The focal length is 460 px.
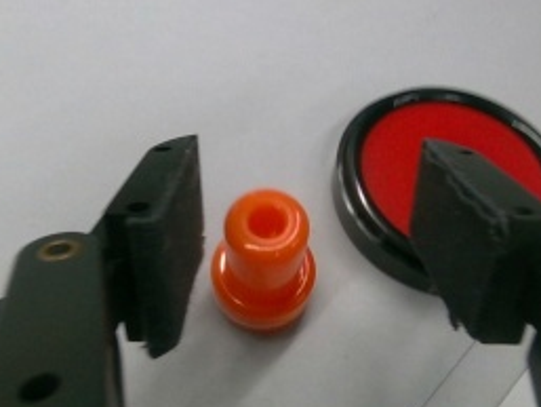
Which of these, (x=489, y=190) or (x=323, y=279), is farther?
(x=323, y=279)

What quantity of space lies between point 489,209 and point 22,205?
123mm

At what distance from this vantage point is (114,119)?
15.2cm

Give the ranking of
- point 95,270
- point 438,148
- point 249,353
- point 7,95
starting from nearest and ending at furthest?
point 95,270
point 438,148
point 249,353
point 7,95

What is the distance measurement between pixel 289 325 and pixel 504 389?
0.056m

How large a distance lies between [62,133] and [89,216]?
33mm

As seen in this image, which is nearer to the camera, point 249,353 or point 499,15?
point 249,353

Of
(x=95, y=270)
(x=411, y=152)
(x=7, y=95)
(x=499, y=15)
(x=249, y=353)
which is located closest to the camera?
(x=95, y=270)

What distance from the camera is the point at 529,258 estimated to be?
0.066 metres

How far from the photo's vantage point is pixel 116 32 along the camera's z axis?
173mm

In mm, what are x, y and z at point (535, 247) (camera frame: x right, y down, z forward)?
(38, 6, 65)

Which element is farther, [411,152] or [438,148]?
[411,152]

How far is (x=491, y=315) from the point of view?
70 mm

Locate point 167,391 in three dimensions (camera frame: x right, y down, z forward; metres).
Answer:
(-0.025, 0.045, 0.108)

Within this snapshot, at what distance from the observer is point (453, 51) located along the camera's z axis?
0.578 ft

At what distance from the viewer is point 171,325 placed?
0.074 metres

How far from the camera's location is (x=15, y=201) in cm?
13.4

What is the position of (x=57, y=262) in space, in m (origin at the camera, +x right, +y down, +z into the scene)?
(-0.030, 0.008, 0.064)

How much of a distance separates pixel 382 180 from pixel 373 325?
4.0cm

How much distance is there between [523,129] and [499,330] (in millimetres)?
92

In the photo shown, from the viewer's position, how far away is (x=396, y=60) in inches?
6.79

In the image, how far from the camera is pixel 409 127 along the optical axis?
14.0cm

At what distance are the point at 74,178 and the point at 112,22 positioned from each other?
7.2 centimetres
